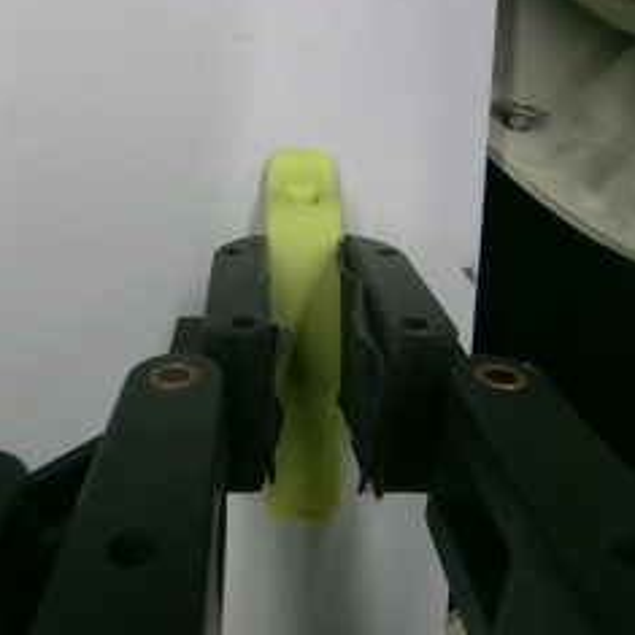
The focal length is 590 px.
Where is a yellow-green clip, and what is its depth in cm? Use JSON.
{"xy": [306, 322], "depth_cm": 9.6}
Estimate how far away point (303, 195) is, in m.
0.100
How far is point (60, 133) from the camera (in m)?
0.116
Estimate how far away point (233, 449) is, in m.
0.081
